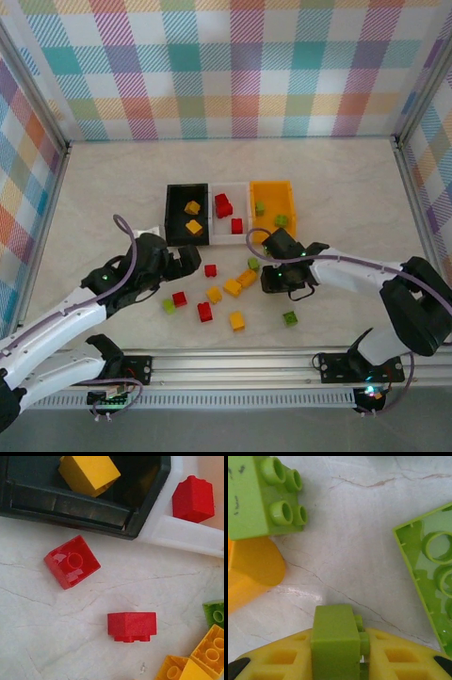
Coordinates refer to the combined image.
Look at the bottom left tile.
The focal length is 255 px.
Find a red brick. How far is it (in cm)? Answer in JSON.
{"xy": [132, 626], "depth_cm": 20.6}
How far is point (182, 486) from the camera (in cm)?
27.4
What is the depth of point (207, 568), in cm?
30.2
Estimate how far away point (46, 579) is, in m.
0.210
